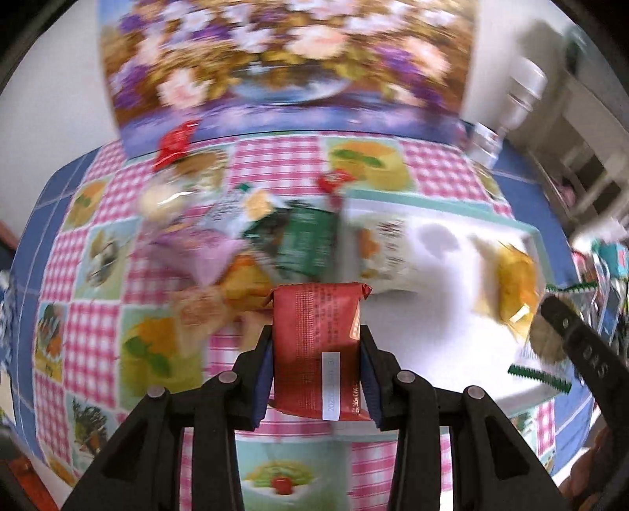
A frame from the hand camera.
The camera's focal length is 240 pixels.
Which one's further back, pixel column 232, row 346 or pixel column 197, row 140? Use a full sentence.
Out of pixel column 232, row 346 and pixel column 197, row 140, the one further from the camera is pixel column 197, row 140.
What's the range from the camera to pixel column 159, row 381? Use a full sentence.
Pixel column 159, row 381 lies at roughly 184 mm from the camera.
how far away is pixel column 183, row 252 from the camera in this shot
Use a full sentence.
The image puts pixel column 183, row 252 at a depth of 188 mm.
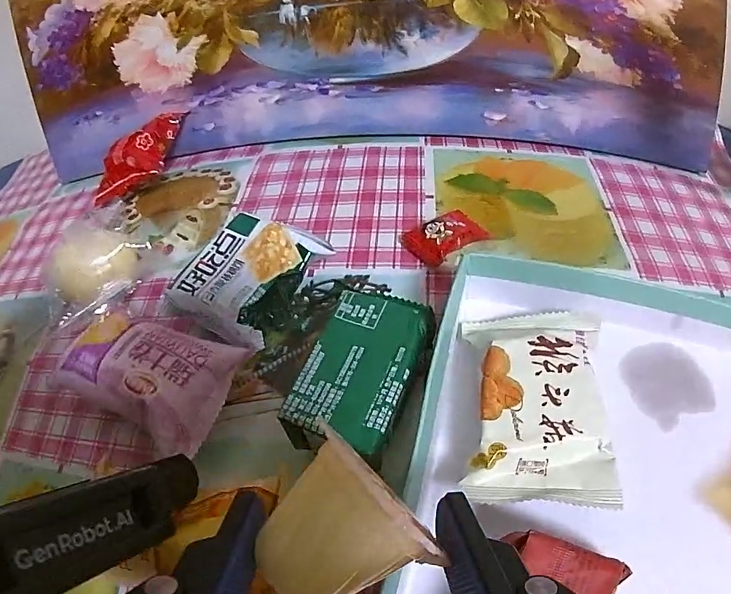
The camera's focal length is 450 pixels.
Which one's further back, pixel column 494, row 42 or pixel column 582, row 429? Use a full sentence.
Out of pixel column 494, row 42 and pixel column 582, row 429, the one further from the camera is pixel column 494, row 42.
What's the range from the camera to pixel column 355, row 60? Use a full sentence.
Pixel column 355, row 60 lies at roughly 295 mm from the camera.
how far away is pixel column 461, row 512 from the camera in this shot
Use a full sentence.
The image puts pixel column 461, row 512 at a depth of 97 mm.
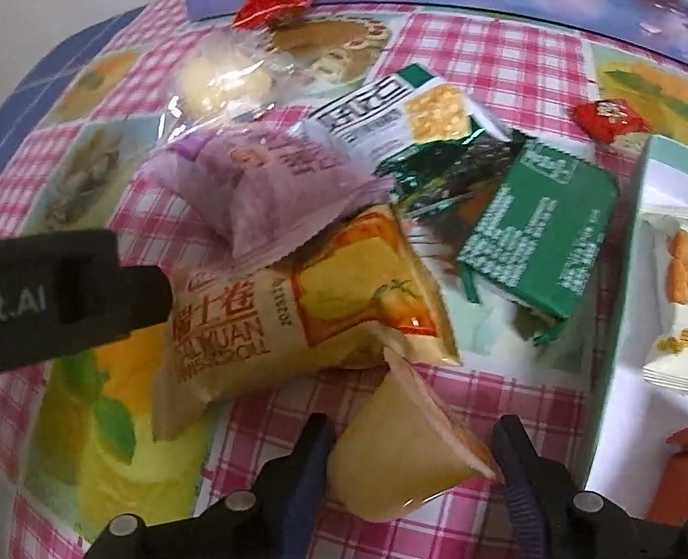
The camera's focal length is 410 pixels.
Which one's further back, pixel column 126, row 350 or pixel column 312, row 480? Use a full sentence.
Out of pixel column 126, row 350 and pixel column 312, row 480, the one further from the camera is pixel column 126, row 350.
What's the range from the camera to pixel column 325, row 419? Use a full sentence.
Pixel column 325, row 419 lies at roughly 113 mm from the camera.
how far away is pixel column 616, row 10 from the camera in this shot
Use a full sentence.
The image puts pixel column 616, row 10 at a depth of 197 mm.
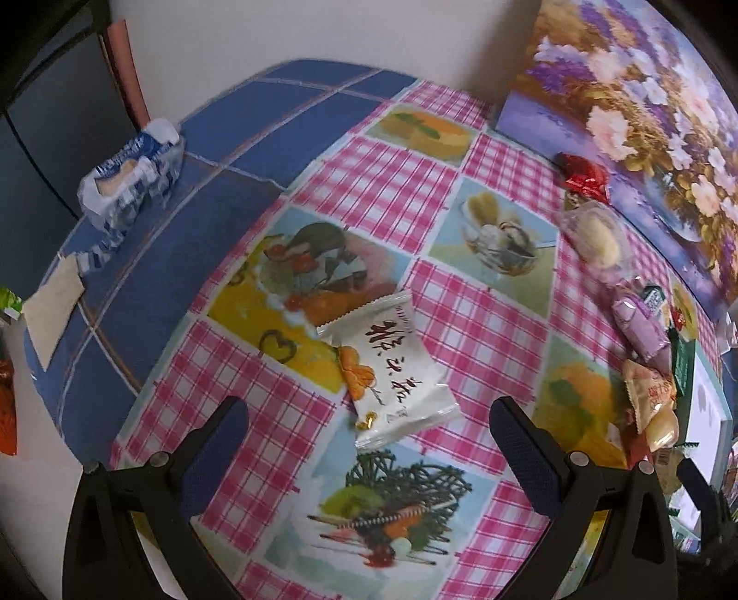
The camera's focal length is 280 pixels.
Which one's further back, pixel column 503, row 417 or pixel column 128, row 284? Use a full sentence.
Out of pixel column 503, row 417 and pixel column 128, row 284, the one further from the camera is pixel column 128, row 284.
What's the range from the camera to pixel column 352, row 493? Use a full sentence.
Pixel column 352, row 493 lies at roughly 150 mm from the camera.
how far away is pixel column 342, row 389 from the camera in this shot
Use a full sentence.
The image puts pixel column 342, row 389 at a depth of 176 mm.
